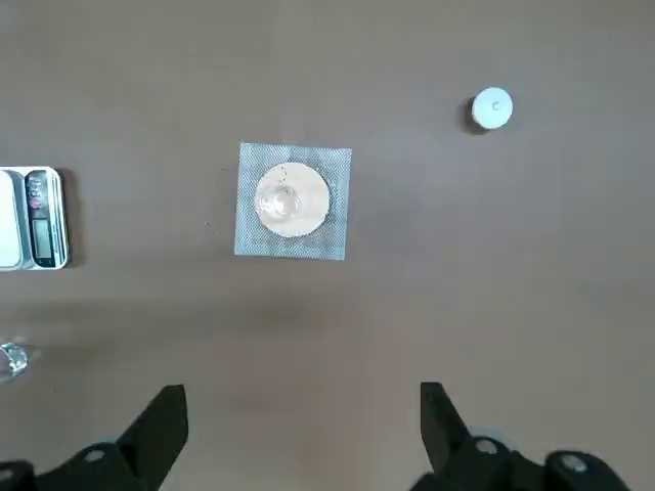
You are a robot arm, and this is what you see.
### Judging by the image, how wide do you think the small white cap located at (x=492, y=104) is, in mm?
roughly 51 mm

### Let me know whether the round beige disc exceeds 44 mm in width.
yep

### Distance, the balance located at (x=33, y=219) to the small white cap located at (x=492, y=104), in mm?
roughly 658 mm

